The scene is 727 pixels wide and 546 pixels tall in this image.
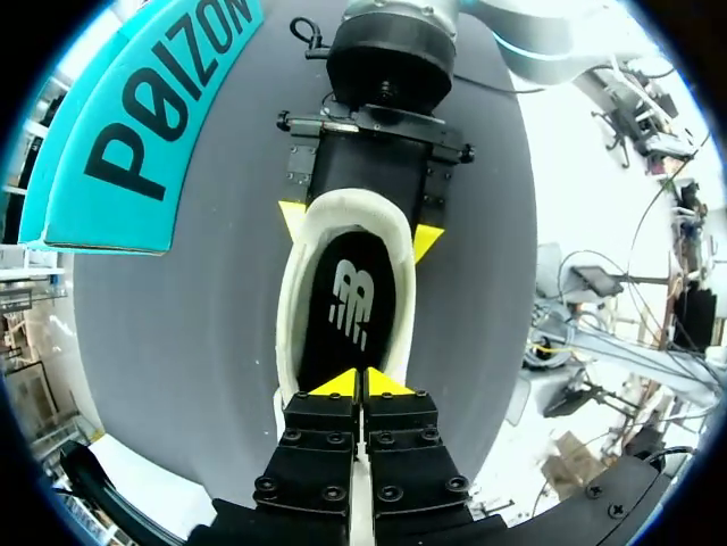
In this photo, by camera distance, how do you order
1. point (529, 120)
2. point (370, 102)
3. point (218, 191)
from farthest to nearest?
point (529, 120), point (218, 191), point (370, 102)

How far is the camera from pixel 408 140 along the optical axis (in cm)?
14.6

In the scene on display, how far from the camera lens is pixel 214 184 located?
0.629 ft

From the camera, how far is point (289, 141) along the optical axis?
19.6 centimetres

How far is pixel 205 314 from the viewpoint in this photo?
0.195 metres

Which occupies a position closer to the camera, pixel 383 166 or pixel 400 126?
pixel 400 126

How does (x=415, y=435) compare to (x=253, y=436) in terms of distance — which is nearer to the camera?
(x=415, y=435)

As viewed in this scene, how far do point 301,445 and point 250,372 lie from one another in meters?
0.166

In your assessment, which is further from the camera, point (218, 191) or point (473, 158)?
point (218, 191)

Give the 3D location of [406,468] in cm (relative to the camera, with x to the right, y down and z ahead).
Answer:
(1.2, 5.6, 5.5)

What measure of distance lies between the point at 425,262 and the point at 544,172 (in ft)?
4.746

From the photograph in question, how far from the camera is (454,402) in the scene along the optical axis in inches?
8.43

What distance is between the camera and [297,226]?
6.53 inches

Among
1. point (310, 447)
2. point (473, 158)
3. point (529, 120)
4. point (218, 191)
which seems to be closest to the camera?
point (310, 447)

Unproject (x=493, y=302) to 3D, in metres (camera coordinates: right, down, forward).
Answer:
(0.128, 0.022, 0.213)

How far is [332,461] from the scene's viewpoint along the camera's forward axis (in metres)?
0.058

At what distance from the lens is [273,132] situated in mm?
194

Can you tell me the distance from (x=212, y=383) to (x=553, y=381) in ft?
3.686

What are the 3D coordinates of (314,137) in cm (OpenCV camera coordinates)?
(-3.6, -10.3, 14.9)

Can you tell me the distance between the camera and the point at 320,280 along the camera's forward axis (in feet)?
0.541

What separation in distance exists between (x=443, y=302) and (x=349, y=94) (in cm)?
18.4

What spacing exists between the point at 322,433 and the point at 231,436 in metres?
0.227

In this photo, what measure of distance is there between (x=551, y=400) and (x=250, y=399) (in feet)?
3.710
